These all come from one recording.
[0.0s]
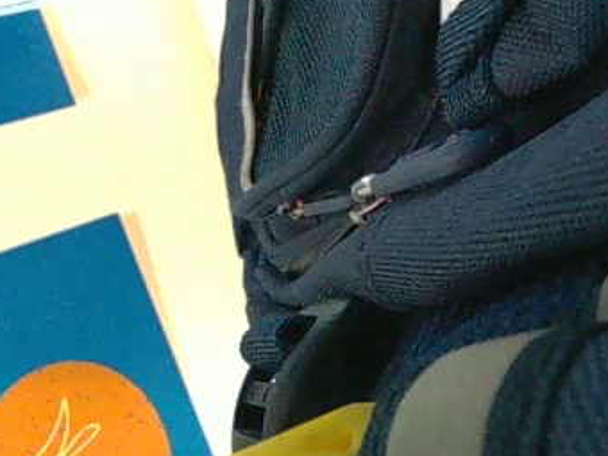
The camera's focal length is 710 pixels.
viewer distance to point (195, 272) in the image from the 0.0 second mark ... 0.679 meters
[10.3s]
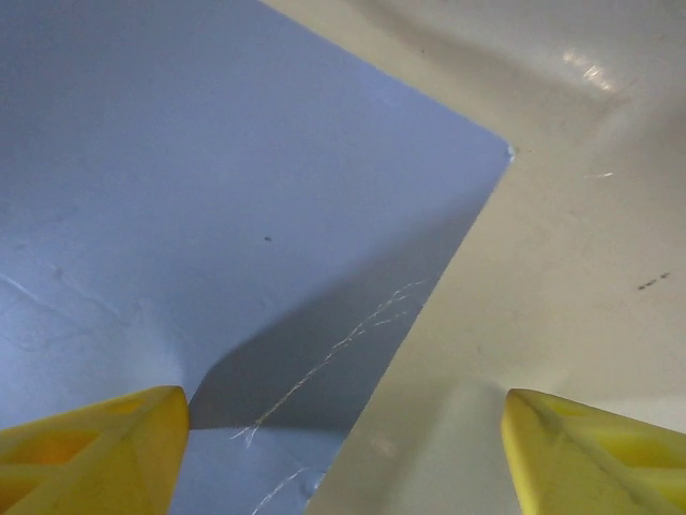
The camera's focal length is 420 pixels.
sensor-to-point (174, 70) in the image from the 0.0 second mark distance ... 0.700 meters
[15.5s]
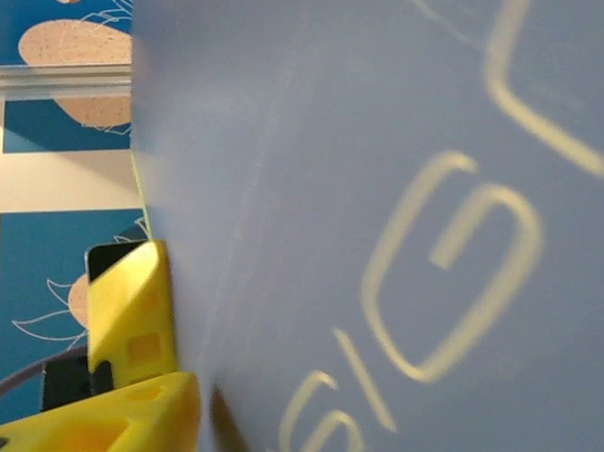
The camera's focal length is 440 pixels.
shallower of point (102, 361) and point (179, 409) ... point (179, 409)
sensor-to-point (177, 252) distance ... 0.125 meters
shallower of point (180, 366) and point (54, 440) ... point (54, 440)
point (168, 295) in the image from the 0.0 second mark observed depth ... 0.669 meters
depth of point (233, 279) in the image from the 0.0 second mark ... 0.688 meters
